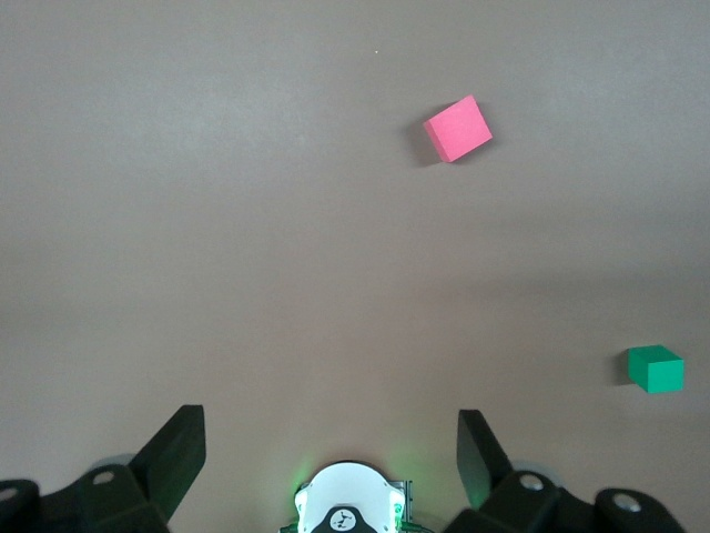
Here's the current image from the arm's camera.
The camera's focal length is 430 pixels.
Query: delta depth the spot at (555, 140) vs the spot at (133, 489)?
Options: 48.5 centimeters | 101.8 centimeters
Result: 48.5 centimeters
Query: delta depth the spot at (561, 469) vs the spot at (604, 54)?
Options: 16.2 centimeters | 10.3 centimeters
Result: 16.2 centimeters
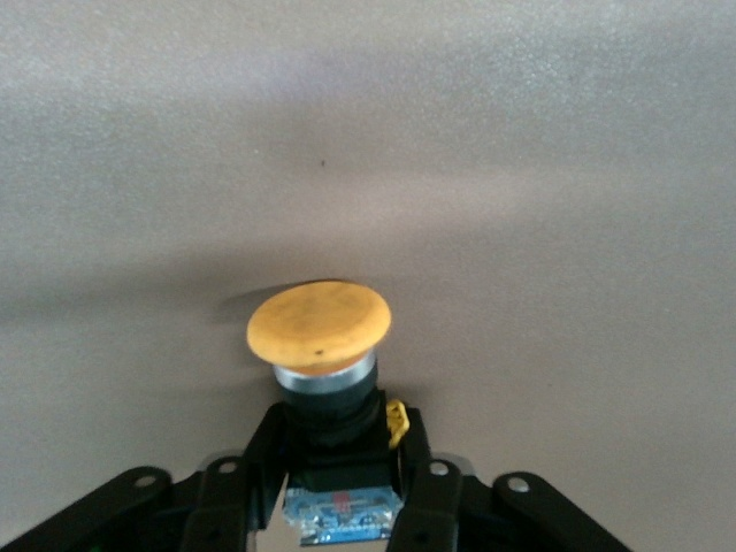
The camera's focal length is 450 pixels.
Query: delta depth the spot at (193, 376) vs the spot at (459, 104)?
Result: 2.6 centimeters
Query: delta depth the spot at (580, 328) vs the spot at (271, 169)?
Options: 2.7 centimeters | 4.0 centimeters
Result: 2.7 centimeters
